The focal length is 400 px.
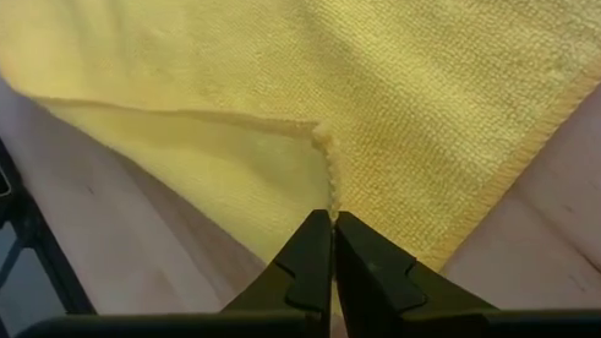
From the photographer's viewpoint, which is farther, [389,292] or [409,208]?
[409,208]

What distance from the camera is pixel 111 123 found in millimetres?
201

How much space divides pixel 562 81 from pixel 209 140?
13.3cm

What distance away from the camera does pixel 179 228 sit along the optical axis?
187 mm

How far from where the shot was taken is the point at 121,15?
0.20 meters

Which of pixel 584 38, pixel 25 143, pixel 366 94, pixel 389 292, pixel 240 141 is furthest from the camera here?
pixel 25 143

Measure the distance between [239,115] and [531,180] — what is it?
110mm

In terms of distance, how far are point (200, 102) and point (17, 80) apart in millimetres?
130

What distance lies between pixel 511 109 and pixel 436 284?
0.08 meters

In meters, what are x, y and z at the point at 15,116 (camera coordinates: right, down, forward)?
(-0.190, -0.035, 0.263)

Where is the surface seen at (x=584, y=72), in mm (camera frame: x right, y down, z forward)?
(81, -27, 111)

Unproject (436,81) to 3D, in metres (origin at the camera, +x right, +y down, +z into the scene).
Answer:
(0.045, -0.029, 0.130)

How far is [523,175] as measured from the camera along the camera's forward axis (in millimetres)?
120

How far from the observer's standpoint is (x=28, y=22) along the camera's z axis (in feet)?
0.77

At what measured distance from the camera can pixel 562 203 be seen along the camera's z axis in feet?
0.38

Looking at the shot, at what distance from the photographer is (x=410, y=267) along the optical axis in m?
0.07

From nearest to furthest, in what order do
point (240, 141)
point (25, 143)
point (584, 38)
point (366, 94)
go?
point (584, 38) → point (366, 94) → point (240, 141) → point (25, 143)

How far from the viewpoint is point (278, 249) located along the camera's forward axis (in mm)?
152

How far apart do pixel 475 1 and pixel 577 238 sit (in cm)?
7.8

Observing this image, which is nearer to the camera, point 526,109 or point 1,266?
point 526,109

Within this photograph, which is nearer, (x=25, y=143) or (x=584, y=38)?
(x=584, y=38)

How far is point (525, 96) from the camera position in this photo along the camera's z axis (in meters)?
0.12
